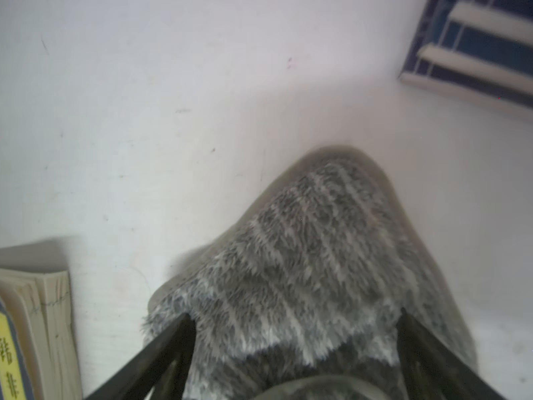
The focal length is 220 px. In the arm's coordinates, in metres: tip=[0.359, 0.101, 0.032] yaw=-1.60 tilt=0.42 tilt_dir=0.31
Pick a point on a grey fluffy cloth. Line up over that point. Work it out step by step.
Grey fluffy cloth: at (293, 295)
Where the gripper would land: (291, 317)
Gap right in the image ≈ 0.001 m
Gap up in the image ≈ 0.009 m
Image right, in the arm's axes = (cos(yaw), sin(yaw)) = (cos(-1.60), sin(-1.60)) = (-0.029, -1.000)
Image up, in the arm's axes = (-sin(yaw), cos(yaw)) = (1.000, -0.029)
Move = gap right × image right + gap up × image up = 0.001 × (-0.029, -1.000) + 0.009 × (1.000, -0.029) = (0.009, -0.001) m
Goal = tip + move = (0.359, 0.101) + (0.009, -0.001) = (0.368, 0.100) m
Length of the move = √(0.009² + (-0.001)²) = 0.009 m
Lined up before the move (within 0.02 m)? 0.009 < 0.02, so yes
